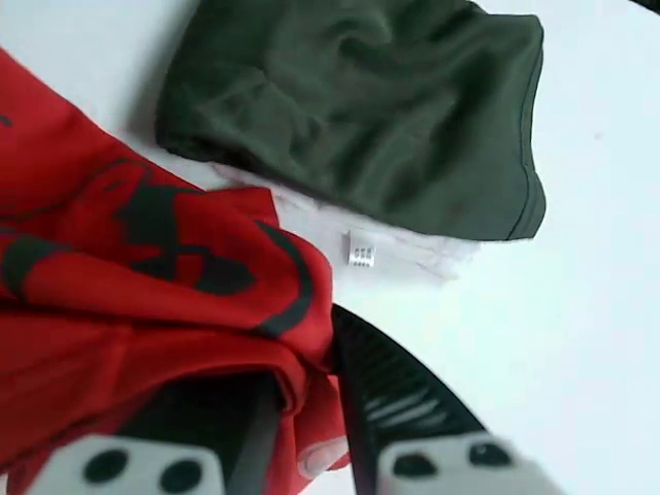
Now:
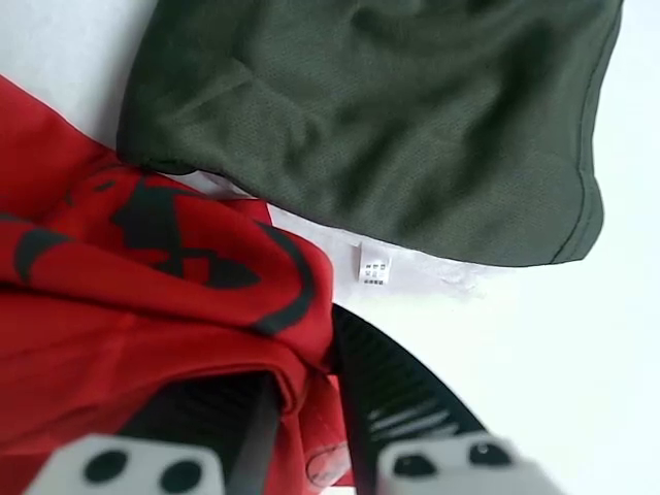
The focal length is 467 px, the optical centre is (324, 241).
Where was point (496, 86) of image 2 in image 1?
[453, 98]
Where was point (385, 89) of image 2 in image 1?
[368, 98]
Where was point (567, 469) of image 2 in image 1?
[536, 435]
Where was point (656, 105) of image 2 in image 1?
[578, 130]
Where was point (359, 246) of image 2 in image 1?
[348, 235]
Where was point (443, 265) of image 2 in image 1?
[420, 249]
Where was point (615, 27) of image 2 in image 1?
[539, 57]
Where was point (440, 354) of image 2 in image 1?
[420, 329]
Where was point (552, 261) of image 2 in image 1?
[508, 237]
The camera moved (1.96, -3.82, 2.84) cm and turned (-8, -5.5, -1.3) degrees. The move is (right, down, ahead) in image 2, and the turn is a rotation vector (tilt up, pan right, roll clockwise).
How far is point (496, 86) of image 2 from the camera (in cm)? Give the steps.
Match in image 1: (453, 98)
Lens distortion: small
With the camera's turn undone = (453, 98) rotated by (8, 5.5, 1.3) degrees = (516, 20)
Parallax in y = 20 - 86 = -66 px
Pixels from centre = 20 - 241 = -221 px
Depth = (focal length * move down - pixels from centre * move ahead) / parallax = (467 * (-3.82) - (-221) * 2.84) / (-66) = (-1783.94 - (-627.64)) / (-66) = -1156.3 / (-66) = 17.5 cm
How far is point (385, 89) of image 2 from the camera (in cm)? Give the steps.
Match in image 1: (368, 98)
Lens distortion: small
With the camera's turn undone = (368, 98) rotated by (8, 5.5, 1.3) degrees = (422, 22)
Parallax in y = 22 - 89 = -67 px
Pixels from centre = 22 - 241 = -219 px
Depth = (focal length * move down - pixels from centre * move ahead) / parallax = (467 * (-3.82) - (-219) * 2.84) / (-67) = (-1783.94 - (-621.96)) / (-67) = -1161.98 / (-67) = 17.3 cm
